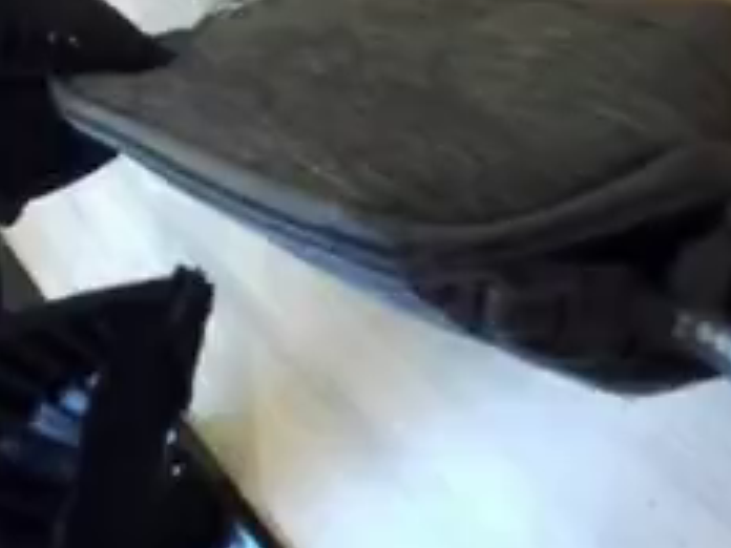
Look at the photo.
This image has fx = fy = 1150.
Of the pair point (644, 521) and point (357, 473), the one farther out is point (357, 473).
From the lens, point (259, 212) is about 23 cm away.
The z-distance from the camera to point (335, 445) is 50 cm.
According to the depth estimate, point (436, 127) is 22 cm from the camera.
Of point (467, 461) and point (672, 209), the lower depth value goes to point (672, 209).
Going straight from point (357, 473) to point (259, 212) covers 27 cm.
